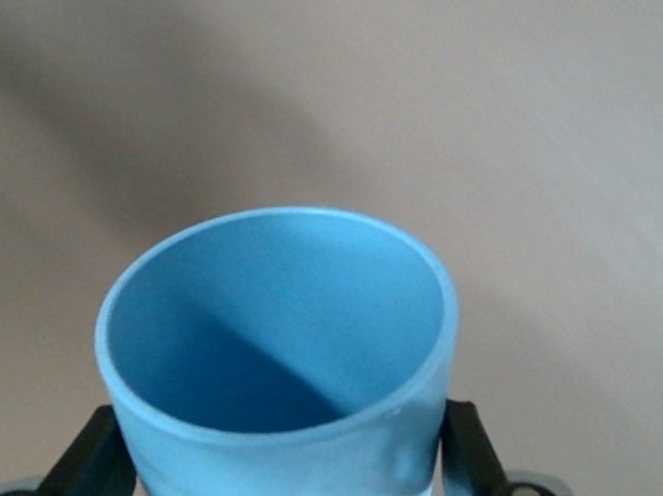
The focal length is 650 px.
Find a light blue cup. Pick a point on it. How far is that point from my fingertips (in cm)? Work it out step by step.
Where the fingertips would meet: at (287, 423), depth ~ 16.4 cm
Light blue cup: at (276, 345), depth ~ 18.1 cm
Forward = object depth - fingertip depth = 18.1 - 16.4 = 1.7 cm
Right of the fingertips ~ -0.4 cm
Down from the fingertips ~ -1.6 cm
Total distance = sqrt(forward**2 + right**2 + down**2) = sqrt(1.7**2 + (-0.4)**2 + (-1.6)**2) = 2.4 cm
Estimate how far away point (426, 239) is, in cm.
33.5
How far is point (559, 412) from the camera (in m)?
0.346
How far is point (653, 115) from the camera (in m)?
0.311
